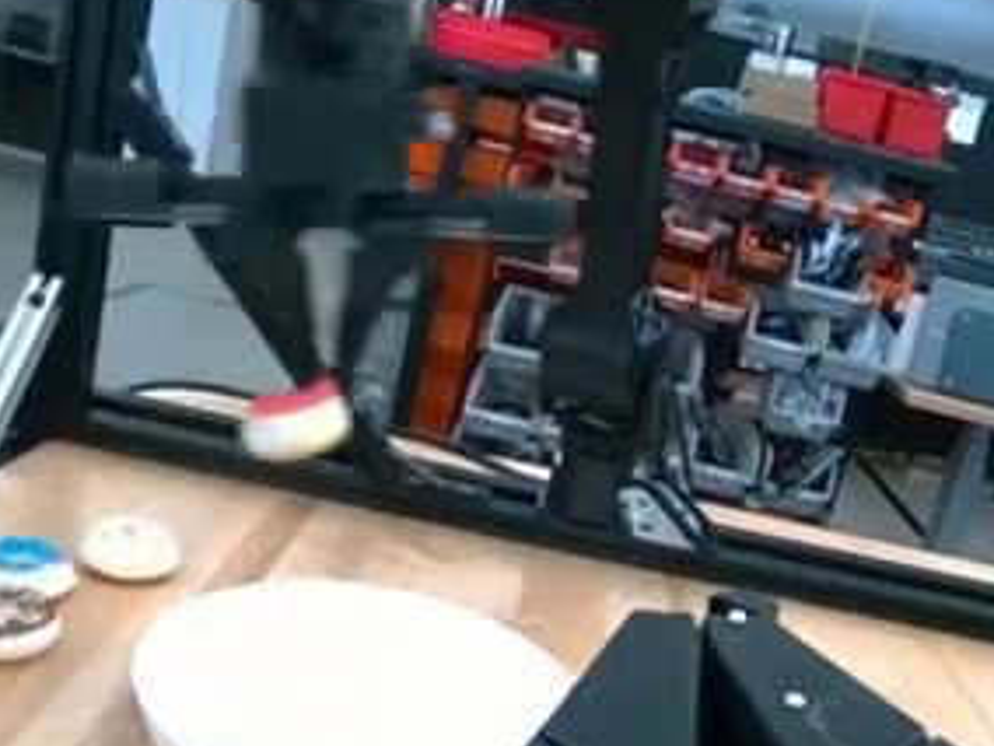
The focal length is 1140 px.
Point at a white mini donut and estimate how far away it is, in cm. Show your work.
Location: (131, 548)
Edges: (82, 548), (176, 548)
Apparent span = 176 - 82 = 94 px
True span: about 4.6 cm
Depth = focal length * true span / apparent span = 1140 * 4.6 / 94 = 55.8 cm
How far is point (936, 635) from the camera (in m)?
0.765
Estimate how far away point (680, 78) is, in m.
0.671
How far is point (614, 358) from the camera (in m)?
0.723
